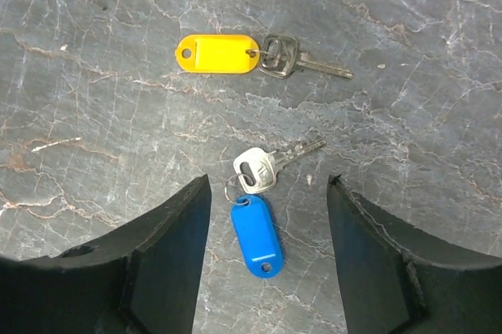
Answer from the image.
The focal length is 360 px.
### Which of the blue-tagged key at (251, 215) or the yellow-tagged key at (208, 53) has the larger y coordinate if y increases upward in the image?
the yellow-tagged key

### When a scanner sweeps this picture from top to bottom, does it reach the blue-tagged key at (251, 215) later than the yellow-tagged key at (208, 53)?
yes

